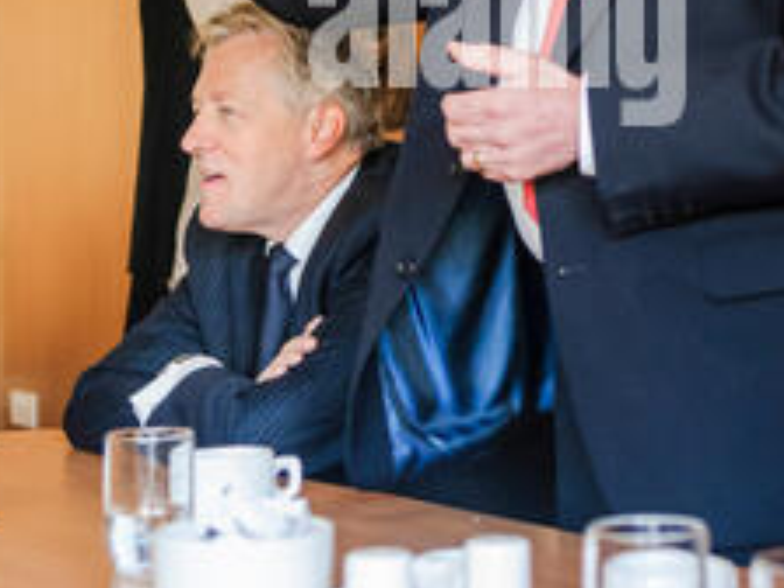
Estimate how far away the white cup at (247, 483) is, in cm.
156.7
